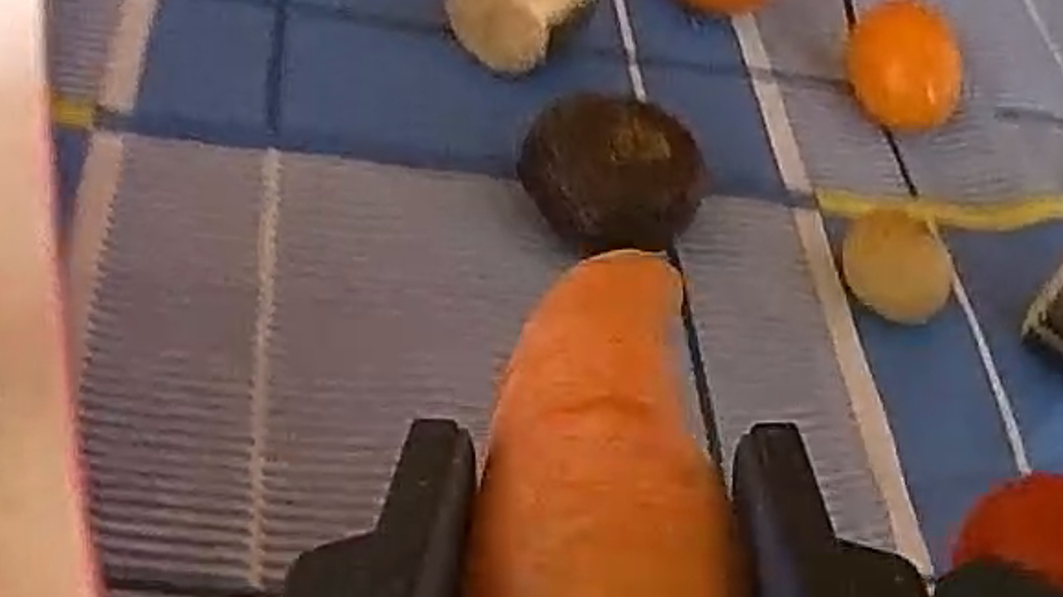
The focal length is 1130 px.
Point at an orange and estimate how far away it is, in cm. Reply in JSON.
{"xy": [898, 57], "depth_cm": 31.5}
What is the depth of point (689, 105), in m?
0.31
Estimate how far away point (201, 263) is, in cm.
22.4
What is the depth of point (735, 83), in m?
0.32
